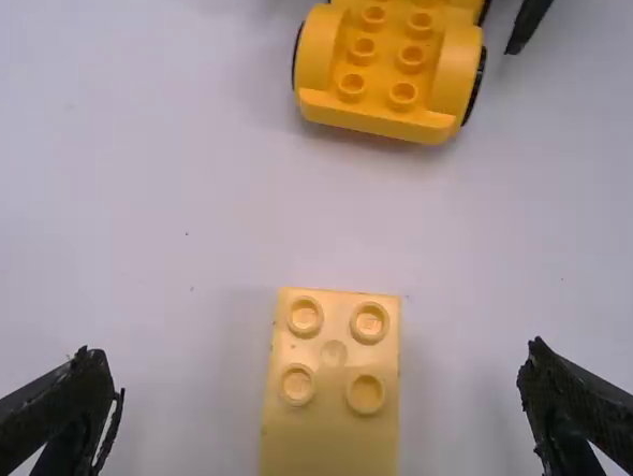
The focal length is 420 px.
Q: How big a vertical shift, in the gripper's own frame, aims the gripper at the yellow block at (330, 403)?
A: 0.3 inches down
